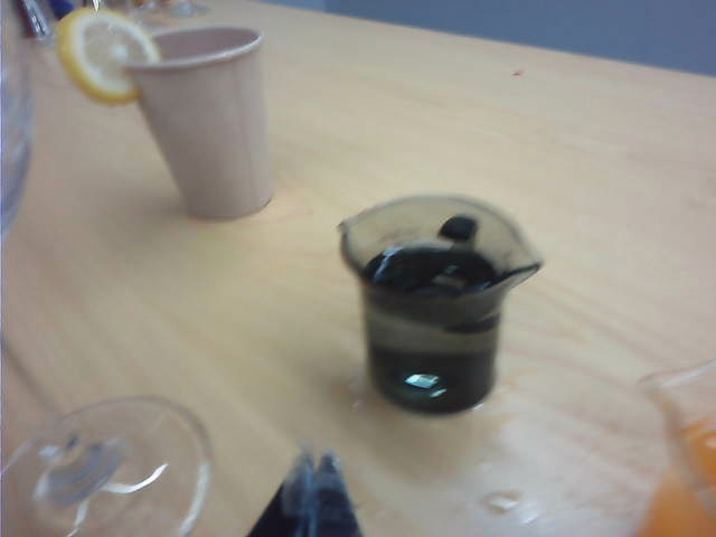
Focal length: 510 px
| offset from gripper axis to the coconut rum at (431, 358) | Right by 3.0cm, down by 3.2cm. |
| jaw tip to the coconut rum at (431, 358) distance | 8.0cm. |
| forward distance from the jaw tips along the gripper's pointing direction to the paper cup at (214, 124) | 19.5cm. |
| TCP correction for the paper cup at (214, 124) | Left by 7.1cm, up by 0.8cm. |
